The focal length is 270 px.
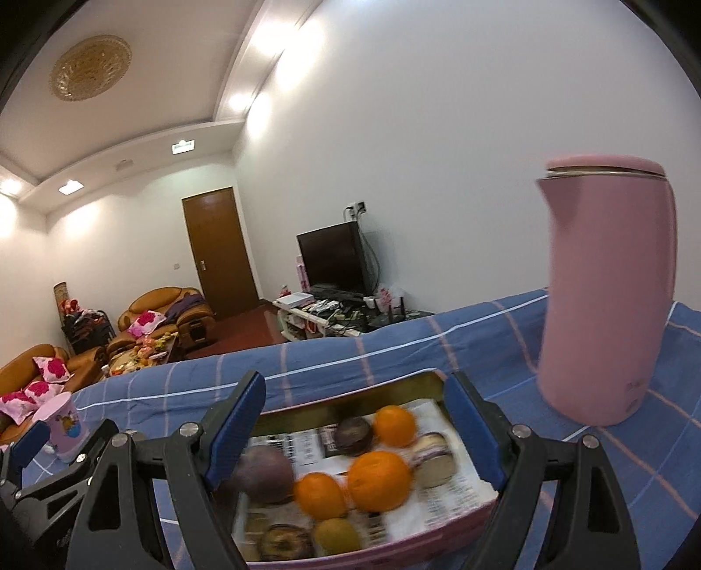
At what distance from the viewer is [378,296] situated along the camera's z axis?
1534 mm

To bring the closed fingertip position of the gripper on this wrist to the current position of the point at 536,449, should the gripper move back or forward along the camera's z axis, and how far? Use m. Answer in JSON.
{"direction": "back", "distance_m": 0.071}

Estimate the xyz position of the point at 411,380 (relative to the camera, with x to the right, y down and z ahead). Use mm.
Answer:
(55, 73, 241)

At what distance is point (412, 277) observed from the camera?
1444mm

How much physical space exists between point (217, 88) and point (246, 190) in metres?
1.73

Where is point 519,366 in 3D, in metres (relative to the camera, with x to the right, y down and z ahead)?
(0.188, 0.073, 0.255)

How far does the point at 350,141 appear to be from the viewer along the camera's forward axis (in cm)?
147.9

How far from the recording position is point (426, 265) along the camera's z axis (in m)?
1.34

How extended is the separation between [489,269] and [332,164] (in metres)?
1.28

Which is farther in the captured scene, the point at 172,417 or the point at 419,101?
the point at 419,101

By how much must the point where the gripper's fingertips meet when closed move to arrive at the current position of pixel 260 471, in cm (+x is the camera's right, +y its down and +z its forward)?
(-6.8, 8.6, 3.0)

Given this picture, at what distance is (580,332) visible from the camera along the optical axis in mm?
157

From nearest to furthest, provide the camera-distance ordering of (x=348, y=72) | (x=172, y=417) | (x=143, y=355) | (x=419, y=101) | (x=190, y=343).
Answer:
(x=172, y=417), (x=419, y=101), (x=348, y=72), (x=143, y=355), (x=190, y=343)

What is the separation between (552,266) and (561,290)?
2.6 cm

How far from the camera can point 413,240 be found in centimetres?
135.4

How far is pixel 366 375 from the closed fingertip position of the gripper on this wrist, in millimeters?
151

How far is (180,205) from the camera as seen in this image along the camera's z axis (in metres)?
3.47

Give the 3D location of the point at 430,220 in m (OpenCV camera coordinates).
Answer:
(0.375, -0.389, 1.218)

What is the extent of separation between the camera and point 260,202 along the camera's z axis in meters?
3.18

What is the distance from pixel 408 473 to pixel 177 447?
0.15 m

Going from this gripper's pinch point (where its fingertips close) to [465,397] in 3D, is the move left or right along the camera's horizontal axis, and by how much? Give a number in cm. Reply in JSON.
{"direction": "right", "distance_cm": 4.2}

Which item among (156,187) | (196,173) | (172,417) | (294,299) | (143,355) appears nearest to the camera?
(172,417)

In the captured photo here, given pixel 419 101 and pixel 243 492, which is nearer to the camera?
pixel 243 492

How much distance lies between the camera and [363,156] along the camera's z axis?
4.718 feet

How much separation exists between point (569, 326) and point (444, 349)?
0.452 feet

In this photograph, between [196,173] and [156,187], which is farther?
[196,173]

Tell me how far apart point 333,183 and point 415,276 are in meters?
0.91
